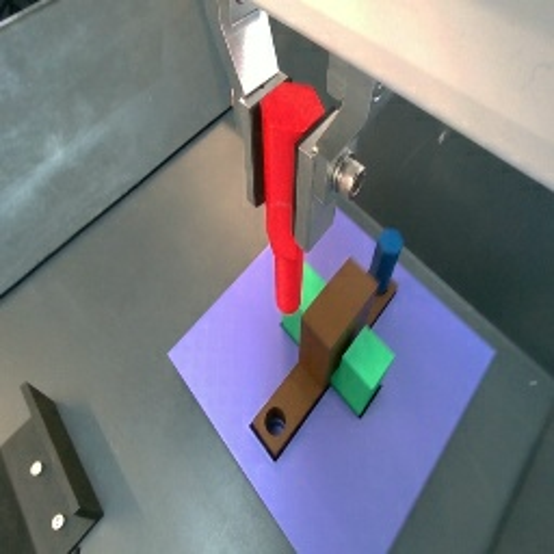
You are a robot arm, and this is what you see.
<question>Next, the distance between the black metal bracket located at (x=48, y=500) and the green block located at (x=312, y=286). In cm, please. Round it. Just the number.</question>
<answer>30</answer>
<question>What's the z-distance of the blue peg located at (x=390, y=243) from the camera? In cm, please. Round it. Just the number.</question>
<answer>30</answer>
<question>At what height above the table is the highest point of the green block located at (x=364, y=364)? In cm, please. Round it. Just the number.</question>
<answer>11</answer>
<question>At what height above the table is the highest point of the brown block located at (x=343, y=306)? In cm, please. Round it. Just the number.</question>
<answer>13</answer>
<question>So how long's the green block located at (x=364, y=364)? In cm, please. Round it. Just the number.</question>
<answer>6</answer>
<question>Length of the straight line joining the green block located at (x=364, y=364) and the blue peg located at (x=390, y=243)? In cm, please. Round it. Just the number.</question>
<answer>9</answer>
